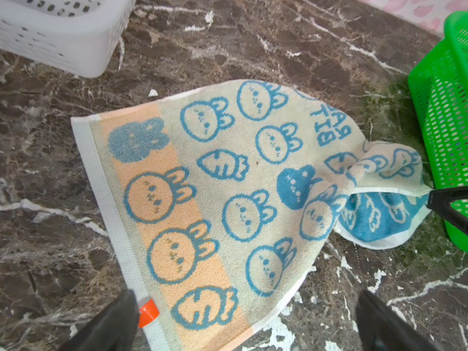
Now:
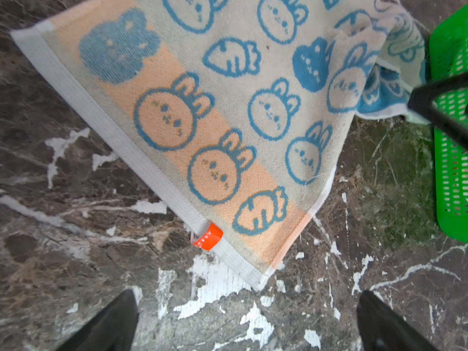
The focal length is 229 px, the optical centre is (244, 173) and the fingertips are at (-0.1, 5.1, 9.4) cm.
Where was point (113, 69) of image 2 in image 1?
[125, 152]
